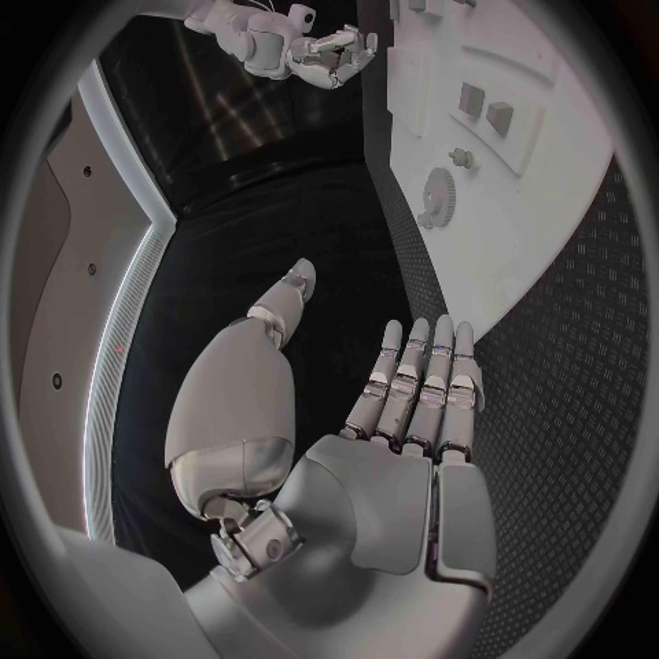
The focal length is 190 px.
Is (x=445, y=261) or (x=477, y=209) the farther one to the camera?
(x=445, y=261)

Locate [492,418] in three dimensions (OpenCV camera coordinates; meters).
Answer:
(0.178, 0.078, 0.153)

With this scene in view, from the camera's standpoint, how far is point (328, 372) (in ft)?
2.447

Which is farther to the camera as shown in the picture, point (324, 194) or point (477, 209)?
point (324, 194)

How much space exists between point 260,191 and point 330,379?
3.786 feet

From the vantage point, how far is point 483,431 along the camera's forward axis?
167 millimetres

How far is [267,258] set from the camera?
3.162 ft

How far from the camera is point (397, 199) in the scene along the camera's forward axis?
376 mm

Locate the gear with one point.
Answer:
(438, 197)

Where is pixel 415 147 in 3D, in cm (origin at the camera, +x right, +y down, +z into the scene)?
(13.8, -24.0, 23.5)

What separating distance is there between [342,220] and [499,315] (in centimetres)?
97.1

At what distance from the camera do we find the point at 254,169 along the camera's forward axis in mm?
1104

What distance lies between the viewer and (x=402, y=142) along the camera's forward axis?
0.273 m

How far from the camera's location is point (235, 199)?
1.168 m

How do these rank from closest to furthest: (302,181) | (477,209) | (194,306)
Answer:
(477,209) → (194,306) → (302,181)

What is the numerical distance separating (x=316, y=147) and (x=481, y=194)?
1.311 metres

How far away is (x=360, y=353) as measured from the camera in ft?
2.476

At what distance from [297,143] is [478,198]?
1.317 metres
